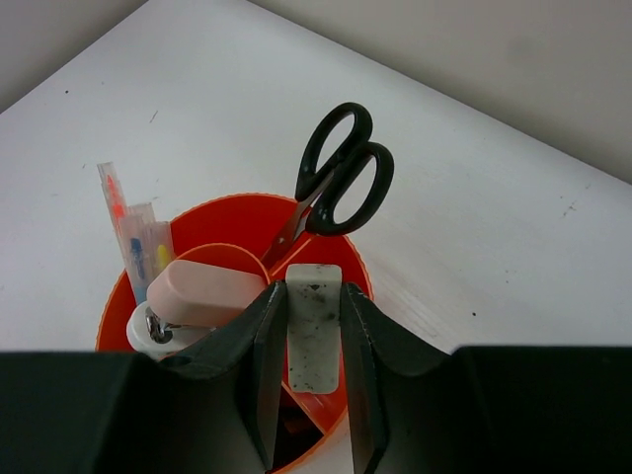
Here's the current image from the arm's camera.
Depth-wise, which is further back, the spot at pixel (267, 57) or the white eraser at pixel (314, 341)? The spot at pixel (267, 57).
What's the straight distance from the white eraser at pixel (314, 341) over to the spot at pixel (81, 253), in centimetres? Roughly 29.7 centimetres.
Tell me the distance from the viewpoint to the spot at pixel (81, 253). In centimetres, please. Roughly 35.4 centimetres.
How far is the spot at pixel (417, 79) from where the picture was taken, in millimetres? Roughly 370 millimetres.
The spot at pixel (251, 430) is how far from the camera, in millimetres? Roughly 72 millimetres.
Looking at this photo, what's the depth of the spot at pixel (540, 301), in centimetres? Roughly 25.7 centimetres.
